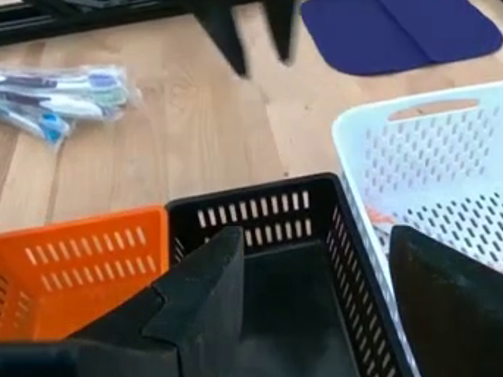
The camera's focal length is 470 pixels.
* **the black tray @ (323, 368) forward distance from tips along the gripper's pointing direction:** 11.2 centimeters
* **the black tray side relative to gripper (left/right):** right
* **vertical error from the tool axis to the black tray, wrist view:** down: 14.6 centimeters
